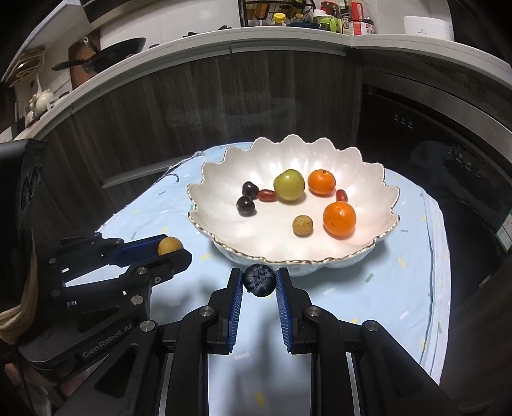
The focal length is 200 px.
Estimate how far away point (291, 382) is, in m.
0.132
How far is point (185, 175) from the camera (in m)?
0.409
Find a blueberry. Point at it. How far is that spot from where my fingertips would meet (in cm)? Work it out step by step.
Where the fingertips would meet: at (259, 275), depth ≈ 12.9 cm
Blueberry: at (259, 281), depth ≈ 11.4 cm
Forward = object depth − fingertip depth = 11.4 − 12.9 = -1.5 cm
Right of the fingertips ≈ 0.0 cm
Down from the fingertips ≈ -0.1 cm
Distance = √(forward² + right² + down²) = √((-1.5)² + 0.0² + (-0.1)²) = 1.5 cm
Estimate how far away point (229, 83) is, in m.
0.462
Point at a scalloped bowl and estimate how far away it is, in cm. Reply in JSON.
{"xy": [378, 238], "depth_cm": 17.1}
